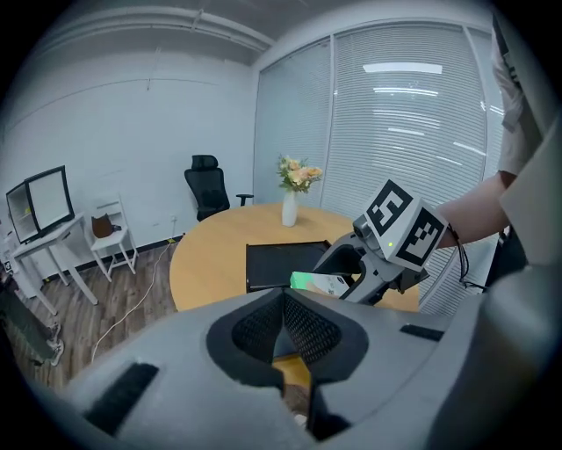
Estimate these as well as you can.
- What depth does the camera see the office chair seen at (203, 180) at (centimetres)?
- 140.3 centimetres
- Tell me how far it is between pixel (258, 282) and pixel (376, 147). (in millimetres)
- 1068 millimetres
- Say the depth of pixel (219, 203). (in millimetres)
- 1598 millimetres
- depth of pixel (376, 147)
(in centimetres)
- 72.4 centimetres
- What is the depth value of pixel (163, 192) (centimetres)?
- 134.7 centimetres
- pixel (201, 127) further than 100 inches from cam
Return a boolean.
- false
